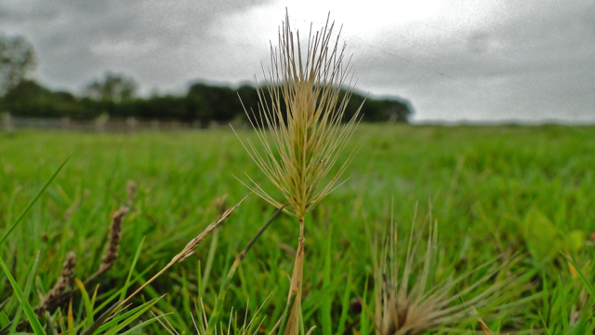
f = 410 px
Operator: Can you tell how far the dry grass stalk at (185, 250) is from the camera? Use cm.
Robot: 15.4 centimeters
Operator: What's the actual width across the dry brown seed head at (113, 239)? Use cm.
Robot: 0.7 centimeters
